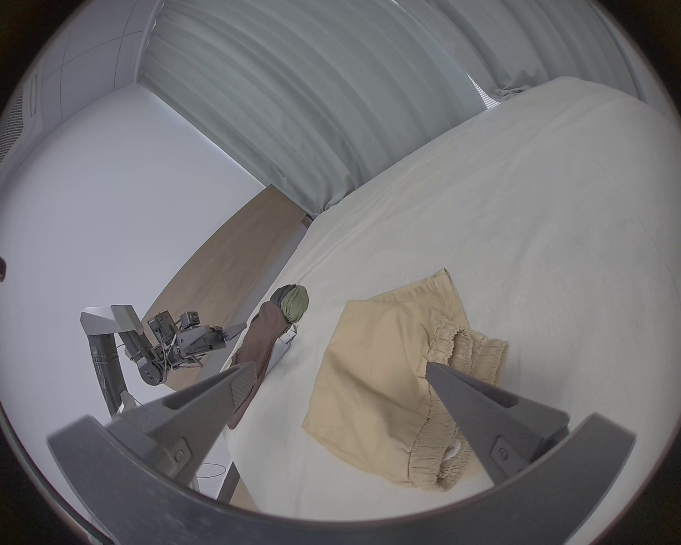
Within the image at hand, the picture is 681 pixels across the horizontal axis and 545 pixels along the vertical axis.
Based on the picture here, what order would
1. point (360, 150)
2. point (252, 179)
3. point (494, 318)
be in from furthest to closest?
point (252, 179) → point (360, 150) → point (494, 318)

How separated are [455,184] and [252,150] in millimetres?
1420

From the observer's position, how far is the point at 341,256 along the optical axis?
2.021 feet

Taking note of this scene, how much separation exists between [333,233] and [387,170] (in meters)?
0.53

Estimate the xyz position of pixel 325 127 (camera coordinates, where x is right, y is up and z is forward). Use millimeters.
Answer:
(-93, 904, 960)

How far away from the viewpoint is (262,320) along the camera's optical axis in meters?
0.62

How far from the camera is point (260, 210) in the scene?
1.23 metres

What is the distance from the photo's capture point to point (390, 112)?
784 mm

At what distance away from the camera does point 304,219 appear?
1480 millimetres

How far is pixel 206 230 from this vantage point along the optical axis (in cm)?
100.0

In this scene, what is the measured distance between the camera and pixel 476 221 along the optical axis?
276 millimetres

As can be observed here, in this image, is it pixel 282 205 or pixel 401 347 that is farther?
pixel 282 205

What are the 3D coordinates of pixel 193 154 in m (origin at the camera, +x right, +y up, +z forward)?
(-1.126, 0.915, 1.024)

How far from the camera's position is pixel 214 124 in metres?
1.00

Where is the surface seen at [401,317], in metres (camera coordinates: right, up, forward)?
(0.083, -0.060, 0.238)

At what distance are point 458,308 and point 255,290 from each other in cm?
107.9

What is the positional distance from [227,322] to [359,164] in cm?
124.3

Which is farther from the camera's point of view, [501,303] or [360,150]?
[360,150]

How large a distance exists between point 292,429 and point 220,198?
1394 mm

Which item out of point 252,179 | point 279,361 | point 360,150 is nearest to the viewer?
point 279,361

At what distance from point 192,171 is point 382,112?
4.351 ft

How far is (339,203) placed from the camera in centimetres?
126.9
